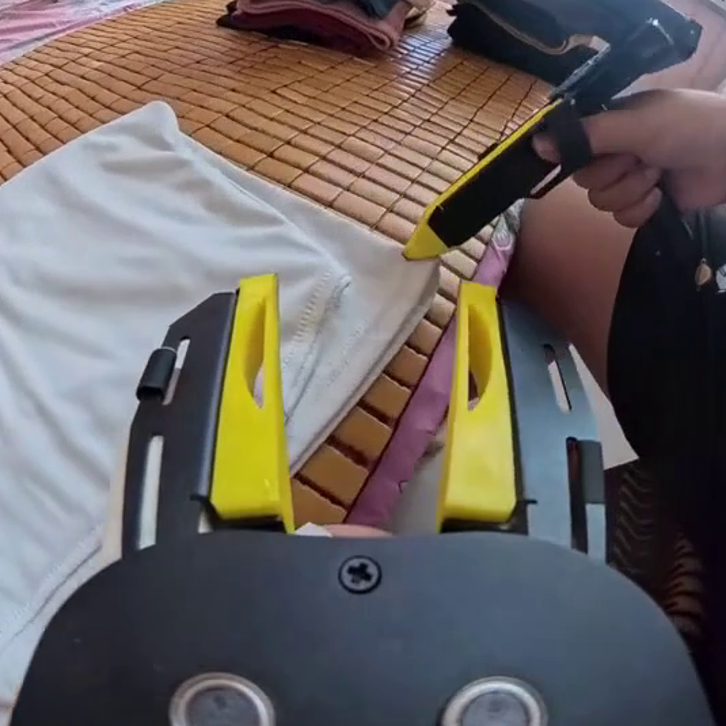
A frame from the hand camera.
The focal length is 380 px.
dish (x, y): can't see any dish
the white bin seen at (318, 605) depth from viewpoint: not in view
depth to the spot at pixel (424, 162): 29.9cm
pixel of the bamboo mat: (330, 113)
